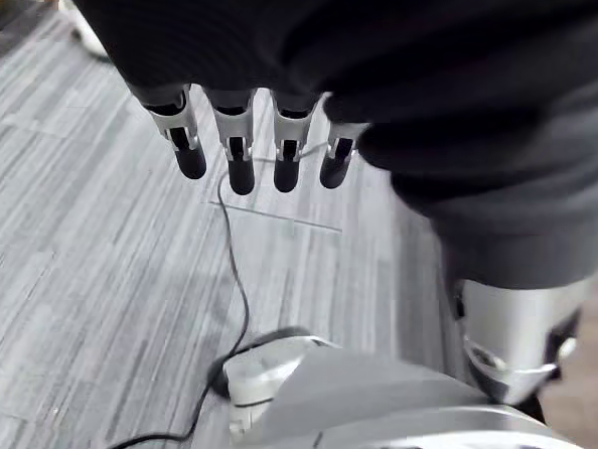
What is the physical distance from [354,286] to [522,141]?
23.99 inches

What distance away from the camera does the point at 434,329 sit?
60.4 centimetres

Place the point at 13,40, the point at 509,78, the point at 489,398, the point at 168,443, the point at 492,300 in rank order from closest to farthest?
the point at 509,78 < the point at 492,300 < the point at 489,398 < the point at 168,443 < the point at 13,40

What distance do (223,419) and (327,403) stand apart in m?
0.438

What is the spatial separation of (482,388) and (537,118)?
7.6cm

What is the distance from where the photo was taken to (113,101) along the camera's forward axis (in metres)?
0.827

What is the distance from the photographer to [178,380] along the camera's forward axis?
49.2 cm

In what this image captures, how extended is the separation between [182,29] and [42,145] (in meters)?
0.878

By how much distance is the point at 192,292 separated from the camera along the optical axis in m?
0.571

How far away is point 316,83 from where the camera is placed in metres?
0.063

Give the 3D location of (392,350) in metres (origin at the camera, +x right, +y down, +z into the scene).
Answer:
(0.176, 0.239, 0.569)

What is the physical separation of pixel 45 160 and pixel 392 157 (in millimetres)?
872

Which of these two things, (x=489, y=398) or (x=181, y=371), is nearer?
(x=489, y=398)

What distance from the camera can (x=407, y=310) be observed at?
618 mm

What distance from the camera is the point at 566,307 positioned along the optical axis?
58mm

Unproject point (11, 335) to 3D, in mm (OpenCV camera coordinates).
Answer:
(-467, 181, 493)

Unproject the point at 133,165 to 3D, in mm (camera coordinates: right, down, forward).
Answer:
(-386, -137, 716)

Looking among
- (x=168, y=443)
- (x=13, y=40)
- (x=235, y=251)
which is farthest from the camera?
(x=13, y=40)

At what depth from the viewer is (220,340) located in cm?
53.2

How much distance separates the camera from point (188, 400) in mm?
480

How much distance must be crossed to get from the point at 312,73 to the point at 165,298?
0.579 meters

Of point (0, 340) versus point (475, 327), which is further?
point (0, 340)

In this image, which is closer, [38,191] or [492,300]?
[492,300]
